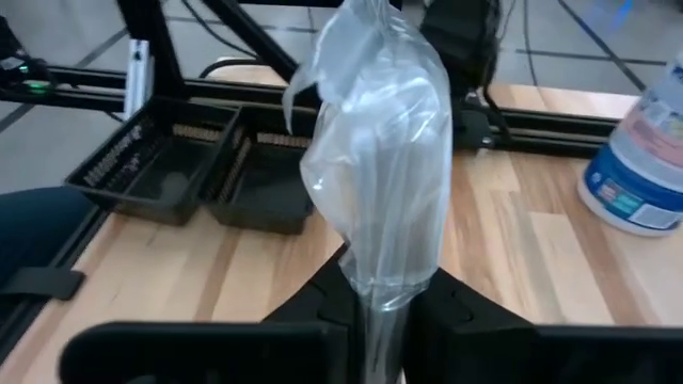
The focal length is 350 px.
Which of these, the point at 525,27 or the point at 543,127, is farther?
the point at 525,27

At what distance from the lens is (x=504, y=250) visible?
35.5 centimetres

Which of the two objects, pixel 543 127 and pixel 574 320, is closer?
pixel 574 320

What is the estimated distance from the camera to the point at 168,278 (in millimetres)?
314

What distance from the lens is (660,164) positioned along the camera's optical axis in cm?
32.0

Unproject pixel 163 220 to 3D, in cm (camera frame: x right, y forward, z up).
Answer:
(-17.9, 34.6, -2.7)

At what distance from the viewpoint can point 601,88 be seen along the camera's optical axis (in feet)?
7.598

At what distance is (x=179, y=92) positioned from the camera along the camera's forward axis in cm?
45.3

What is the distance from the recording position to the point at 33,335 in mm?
275

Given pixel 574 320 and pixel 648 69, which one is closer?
pixel 574 320

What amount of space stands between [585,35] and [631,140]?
3.356 metres

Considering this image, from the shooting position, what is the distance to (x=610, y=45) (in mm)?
2777

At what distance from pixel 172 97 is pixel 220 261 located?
0.818 feet

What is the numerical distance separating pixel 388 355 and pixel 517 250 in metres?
0.327

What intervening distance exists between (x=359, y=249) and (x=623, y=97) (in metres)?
0.697

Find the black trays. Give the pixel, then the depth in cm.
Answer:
(204, 172), 34.1 cm

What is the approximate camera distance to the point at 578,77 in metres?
2.405

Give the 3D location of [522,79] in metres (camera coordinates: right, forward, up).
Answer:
(1.228, 2.348, 0.779)
